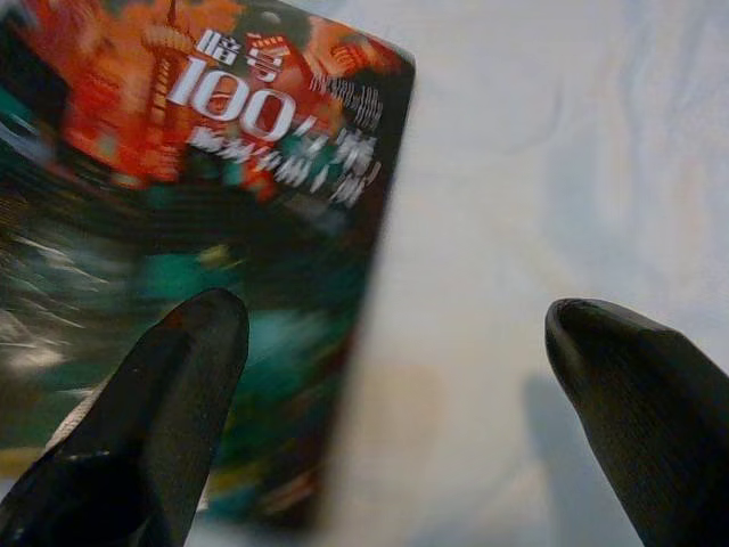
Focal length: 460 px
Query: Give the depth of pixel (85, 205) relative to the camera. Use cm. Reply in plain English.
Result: Depth: 13.2 centimetres.
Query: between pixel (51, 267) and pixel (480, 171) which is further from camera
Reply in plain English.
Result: That would be pixel (480, 171).
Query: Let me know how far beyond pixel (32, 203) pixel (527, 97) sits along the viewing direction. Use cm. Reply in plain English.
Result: That's about 5.7 centimetres.
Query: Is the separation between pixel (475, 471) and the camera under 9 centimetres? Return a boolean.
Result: false
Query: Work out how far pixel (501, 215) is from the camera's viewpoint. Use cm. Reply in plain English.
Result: 15.8 centimetres, roughly.
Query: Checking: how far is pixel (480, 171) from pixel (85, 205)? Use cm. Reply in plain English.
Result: The distance is about 12.6 centimetres.
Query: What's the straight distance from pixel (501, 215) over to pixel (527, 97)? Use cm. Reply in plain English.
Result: Somewhere around 6.2 centimetres.
